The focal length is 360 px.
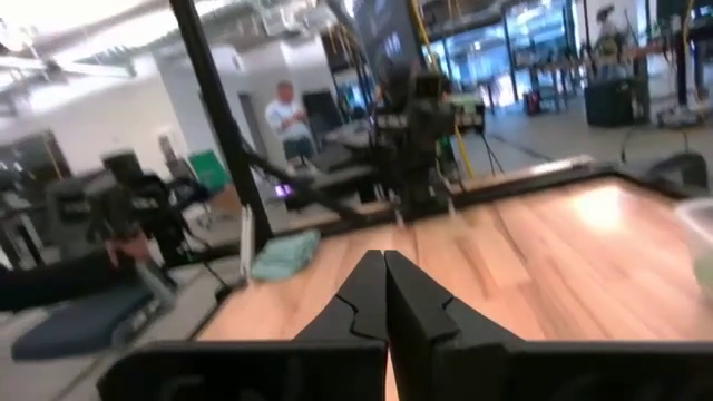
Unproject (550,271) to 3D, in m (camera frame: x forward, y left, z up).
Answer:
(0.454, -0.249, -0.085)

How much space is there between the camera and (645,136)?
3532 mm

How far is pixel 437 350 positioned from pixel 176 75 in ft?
18.829

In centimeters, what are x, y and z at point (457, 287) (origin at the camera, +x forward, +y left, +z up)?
(47.5, -13.7, -11.1)

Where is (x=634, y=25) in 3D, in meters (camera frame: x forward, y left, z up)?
(4.130, -3.241, 2.060)

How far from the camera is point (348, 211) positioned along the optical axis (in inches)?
30.68

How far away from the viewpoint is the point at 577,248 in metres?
0.485

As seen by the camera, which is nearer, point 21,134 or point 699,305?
point 699,305

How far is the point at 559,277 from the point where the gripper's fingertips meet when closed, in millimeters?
412

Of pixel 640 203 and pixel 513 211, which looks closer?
pixel 640 203

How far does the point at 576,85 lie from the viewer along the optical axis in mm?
4838

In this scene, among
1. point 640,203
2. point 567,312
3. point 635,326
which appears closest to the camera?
point 635,326

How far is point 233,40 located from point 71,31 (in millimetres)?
1817

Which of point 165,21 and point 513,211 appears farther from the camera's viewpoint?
point 165,21

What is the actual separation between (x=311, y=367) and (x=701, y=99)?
5.205 m

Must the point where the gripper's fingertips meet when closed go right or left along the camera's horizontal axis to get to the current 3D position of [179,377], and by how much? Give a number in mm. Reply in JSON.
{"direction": "left", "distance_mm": 28}

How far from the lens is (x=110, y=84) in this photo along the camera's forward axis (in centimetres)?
476.8

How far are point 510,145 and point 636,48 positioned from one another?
68.36 inches

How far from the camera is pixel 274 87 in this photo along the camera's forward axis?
16.395ft

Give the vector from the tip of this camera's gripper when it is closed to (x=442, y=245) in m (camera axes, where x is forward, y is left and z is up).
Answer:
(0.499, -0.140, -0.052)

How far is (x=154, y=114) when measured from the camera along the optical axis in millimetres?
4934

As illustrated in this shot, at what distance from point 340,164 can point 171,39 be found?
464.4 centimetres

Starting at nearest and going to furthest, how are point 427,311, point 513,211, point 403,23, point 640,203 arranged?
point 427,311 < point 640,203 < point 513,211 < point 403,23

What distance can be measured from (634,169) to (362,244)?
1.701 feet

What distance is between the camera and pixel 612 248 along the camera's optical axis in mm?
464

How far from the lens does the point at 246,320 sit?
0.543 m

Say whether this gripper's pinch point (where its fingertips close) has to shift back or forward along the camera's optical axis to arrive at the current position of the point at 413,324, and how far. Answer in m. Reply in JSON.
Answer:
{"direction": "back", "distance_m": 0.035}
